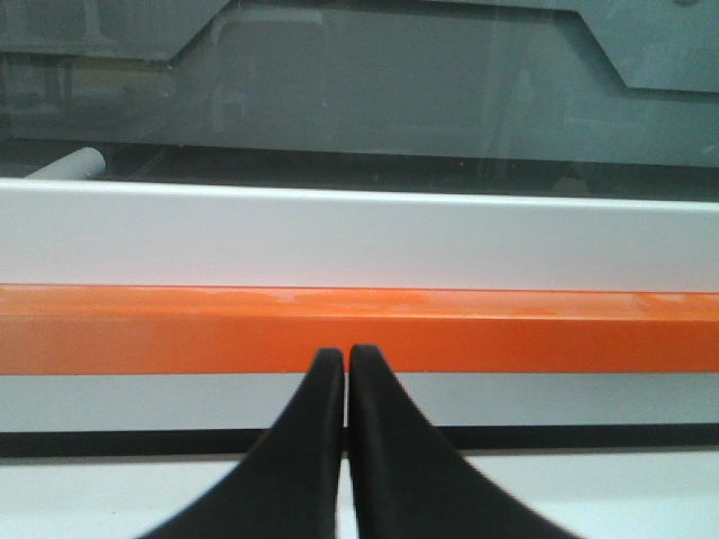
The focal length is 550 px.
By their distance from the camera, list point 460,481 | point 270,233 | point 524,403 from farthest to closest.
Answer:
point 524,403, point 270,233, point 460,481

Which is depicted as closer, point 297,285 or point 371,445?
point 371,445

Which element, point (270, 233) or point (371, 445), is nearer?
point (371, 445)

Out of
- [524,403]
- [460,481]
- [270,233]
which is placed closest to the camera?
[460,481]

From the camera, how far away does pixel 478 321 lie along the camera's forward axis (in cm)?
19.8

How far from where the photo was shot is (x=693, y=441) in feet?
0.848

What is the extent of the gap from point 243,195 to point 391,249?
57 mm

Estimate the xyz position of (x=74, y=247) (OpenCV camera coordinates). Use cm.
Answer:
(-9.2, 0.1, 19.2)

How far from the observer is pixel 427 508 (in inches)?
2.49

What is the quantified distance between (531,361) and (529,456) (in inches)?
2.56

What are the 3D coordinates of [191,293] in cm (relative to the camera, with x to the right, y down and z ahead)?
(-5.4, 1.8, 20.0)

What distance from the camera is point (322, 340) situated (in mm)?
196

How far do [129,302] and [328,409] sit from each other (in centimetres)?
12.6

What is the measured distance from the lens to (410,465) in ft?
0.241

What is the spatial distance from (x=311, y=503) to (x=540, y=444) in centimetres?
21.4

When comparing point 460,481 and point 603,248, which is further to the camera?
point 603,248

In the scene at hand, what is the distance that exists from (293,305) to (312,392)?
102mm

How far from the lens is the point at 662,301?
0.219 metres

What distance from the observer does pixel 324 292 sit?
0.207 meters

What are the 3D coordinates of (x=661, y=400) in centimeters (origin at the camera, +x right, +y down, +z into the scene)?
(13.4, 6.6, 23.6)

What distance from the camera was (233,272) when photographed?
7.96 inches

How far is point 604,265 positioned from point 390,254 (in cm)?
8.4

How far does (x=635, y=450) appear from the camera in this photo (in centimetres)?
25.7
